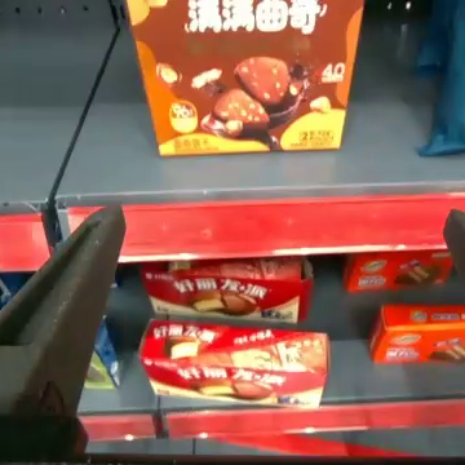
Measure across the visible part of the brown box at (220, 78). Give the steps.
Real size: about 13.4 cm
Opposite edges: (142, 78), (350, 78)
Size in pixels = 350 - 142 = 208 px
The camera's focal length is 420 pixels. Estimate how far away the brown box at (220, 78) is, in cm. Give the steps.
Distance from the camera = focal length * real size / size in pixels = 420 * 13.4 / 208 = 27.1 cm
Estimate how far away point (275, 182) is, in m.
0.298
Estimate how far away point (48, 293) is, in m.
0.086
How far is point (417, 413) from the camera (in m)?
0.623
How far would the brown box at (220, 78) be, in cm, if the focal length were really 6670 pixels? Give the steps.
Distance from the camera = focal length * real size / size in pixels = 6670 * 13.4 / 208 = 429.7 cm
